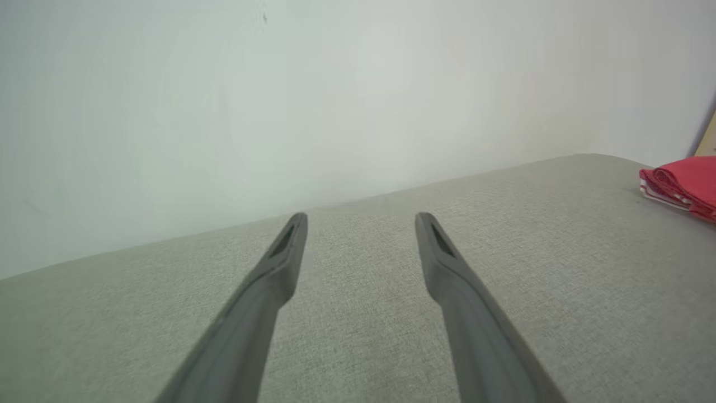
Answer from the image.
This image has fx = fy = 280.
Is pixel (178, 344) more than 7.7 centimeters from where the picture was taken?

Yes

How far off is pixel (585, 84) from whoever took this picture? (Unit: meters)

0.625

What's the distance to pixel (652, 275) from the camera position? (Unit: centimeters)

20.9

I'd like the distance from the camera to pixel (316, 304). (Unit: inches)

8.0

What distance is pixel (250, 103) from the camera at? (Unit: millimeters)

428

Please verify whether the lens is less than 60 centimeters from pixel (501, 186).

Yes

